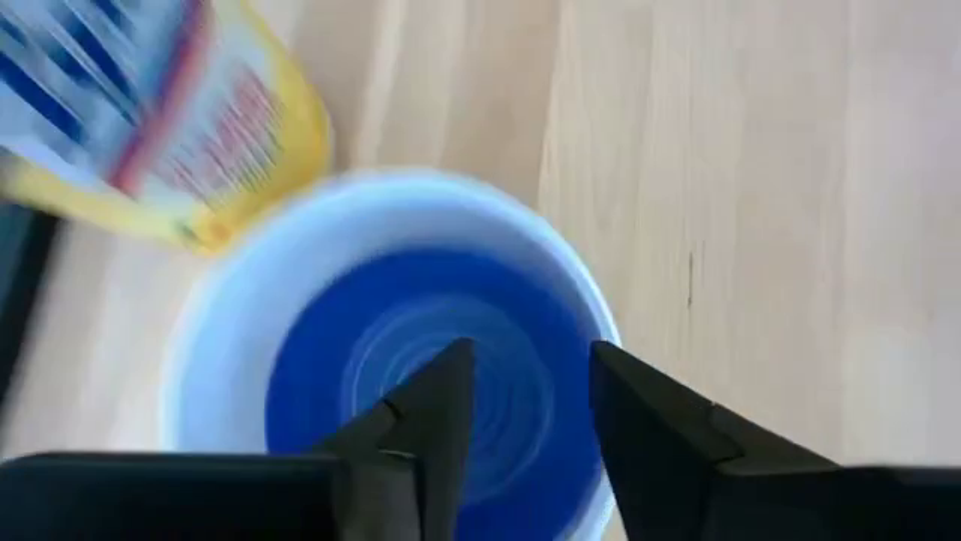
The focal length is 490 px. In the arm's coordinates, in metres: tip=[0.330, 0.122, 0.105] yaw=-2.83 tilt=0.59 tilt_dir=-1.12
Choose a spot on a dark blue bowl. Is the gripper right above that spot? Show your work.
Dark blue bowl: pixel (518, 350)
Going straight down, the gripper lands at: (531, 373)
Error right in the image ≈ -0.005 m
Error up in the image ≈ 0.009 m
Image right, in the arm's axes = (cos(yaw), sin(yaw)) = (cos(-2.83), sin(-2.83)) = (-0.952, -0.307)
Image up, in the arm's axes = (-sin(yaw), cos(yaw)) = (0.307, -0.952)
Move = error right × image right + error up × image up = -0.005 × (-0.952, -0.307) + 0.009 × (0.307, -0.952) = (0.008, -0.007) m
Goal = tip + move = (0.330, 0.122) + (0.008, -0.007) = (0.338, 0.115) m
Distance to move = √(0.008² + (-0.007)²) = 0.011 m
Lined up (within 0.02 m)? 0.011 < 0.02, so yes
